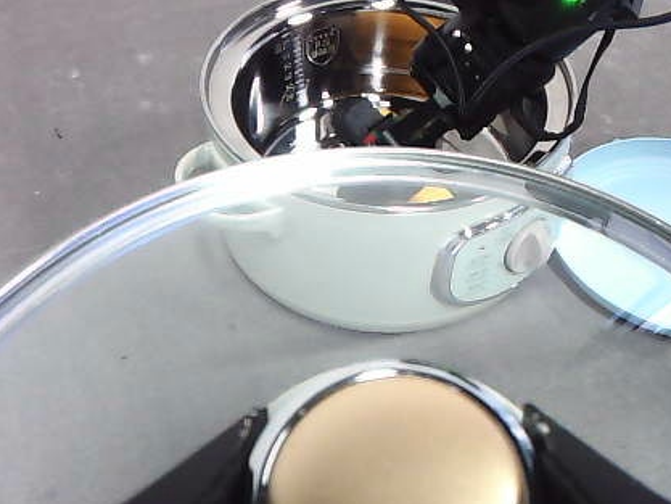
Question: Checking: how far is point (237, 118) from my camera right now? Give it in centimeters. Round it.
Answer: Approx. 47 cm

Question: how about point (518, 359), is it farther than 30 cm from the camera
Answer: Yes

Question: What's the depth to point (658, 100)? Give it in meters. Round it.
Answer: Approx. 0.66 m

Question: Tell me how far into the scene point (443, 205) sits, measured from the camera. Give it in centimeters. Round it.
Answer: Approx. 39 cm

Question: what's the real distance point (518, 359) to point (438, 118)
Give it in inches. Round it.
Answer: Approx. 7 in

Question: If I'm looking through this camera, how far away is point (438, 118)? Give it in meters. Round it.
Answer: Approx. 0.44 m

